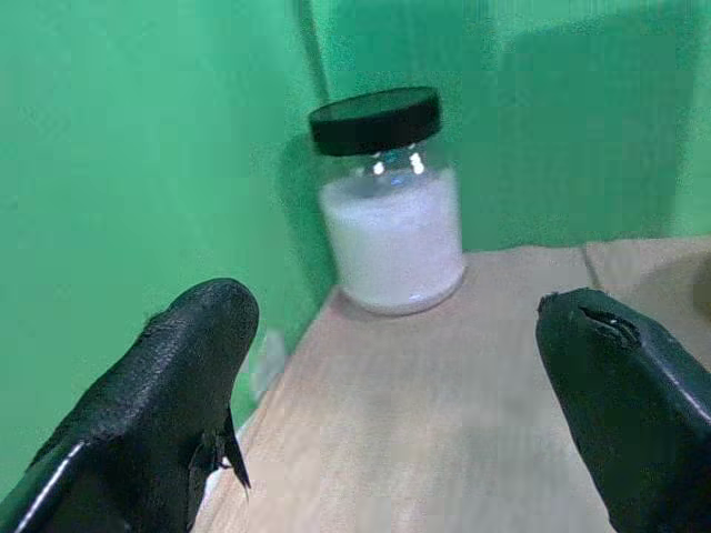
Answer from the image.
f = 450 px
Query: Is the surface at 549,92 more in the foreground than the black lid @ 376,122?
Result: Nope
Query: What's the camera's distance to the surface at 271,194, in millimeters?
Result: 312 millimeters
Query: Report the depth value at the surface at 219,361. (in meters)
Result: 0.082 meters
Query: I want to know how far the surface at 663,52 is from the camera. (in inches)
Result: 12.0 inches
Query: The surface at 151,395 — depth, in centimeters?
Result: 6.2 centimeters
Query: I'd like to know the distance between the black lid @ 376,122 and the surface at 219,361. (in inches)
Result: 8.8 inches
